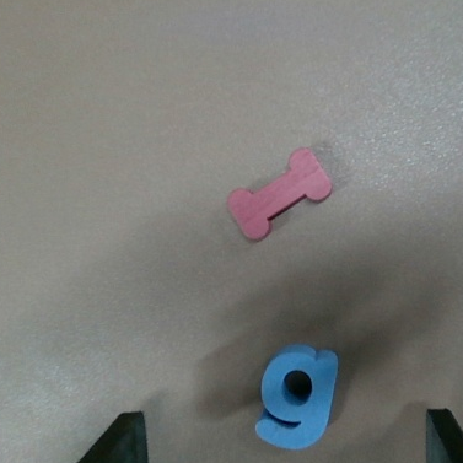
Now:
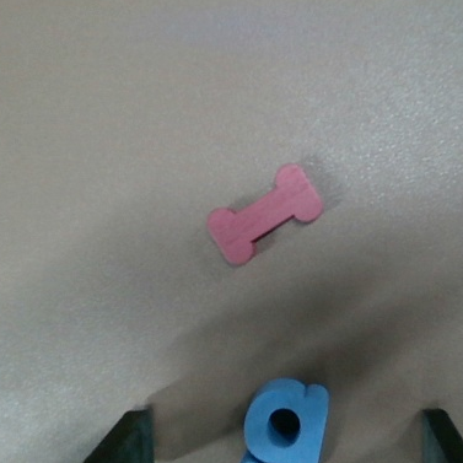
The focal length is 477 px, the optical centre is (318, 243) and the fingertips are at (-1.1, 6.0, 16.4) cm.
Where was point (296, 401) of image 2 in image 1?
[308, 364]
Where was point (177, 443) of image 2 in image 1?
[201, 404]
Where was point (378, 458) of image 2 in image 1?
[384, 431]
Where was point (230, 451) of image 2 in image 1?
[248, 410]
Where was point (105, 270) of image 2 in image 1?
[133, 248]
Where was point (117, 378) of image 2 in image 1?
[147, 345]
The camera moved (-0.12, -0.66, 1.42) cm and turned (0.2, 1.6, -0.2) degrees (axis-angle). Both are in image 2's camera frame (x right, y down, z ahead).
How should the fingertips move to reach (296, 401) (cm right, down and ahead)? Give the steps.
Same point in image 1: (308, 364)
Lens distortion: small
With the camera's turn undone = (308, 364) rotated by (-0.2, -1.6, 0.2) degrees = (294, 366)
Shift in y = 366 - 401 = -35 px
Pixels from centre = 366 - 243 = 123 px
Depth = (focal length · move down - pixels from centre · move ahead) / shift = (477 · (-0.66) - 123 · 1.42) / (-35) = (-314.82 - 174.66) / (-35) = -489.48 / (-35) = 14.0 cm
Right of the camera = (x - centre x) · depth / focal length = (296 - 318) · 14.0 / 477 = -0.6 cm
Down from the camera = (y - centre y) · depth / focal length = (401 - 243) · 14.0 / 477 = 4.6 cm
From the fingertips = (right, down, depth) - fingertips = (-0.6, 4.6, 14.0) - (-1.1, 6.0, 16.4) = (0.5, -1.4, -2.4) cm
Would closing now pinch that exact spot? maybe
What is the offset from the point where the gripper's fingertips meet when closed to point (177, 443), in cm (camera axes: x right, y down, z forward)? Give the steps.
Same point in image 1: (201, 404)
Lens distortion: small
With the camera's turn undone = (201, 404) rotated by (-0.2, -1.6, 0.2) degrees = (186, 407)
Shift in y = 407 - 443 = -36 px
Pixels from centre = 407 - 243 = 164 px
Depth = (focal length · move down - pixels from centre · move ahead) / shift = (477 · (-0.66) - 164 · 1.42) / (-36) = (-314.82 - 232.88) / (-36) = -547.7 / (-36) = 15.2 cm
Right of the camera = (x - centre x) · depth / focal length = (177 - 318) · 15.2 / 477 = -4.5 cm
Down from the camera = (y - centre y) · depth / focal length = (443 - 243) · 15.2 / 477 = 6.4 cm
From the fingertips = (right, down, depth) - fingertips = (-4.5, 6.4, 15.2) - (-1.1, 6.0, 16.4) = (-3.4, 0.4, -1.2) cm
Would closing now pinch that exact spot? maybe
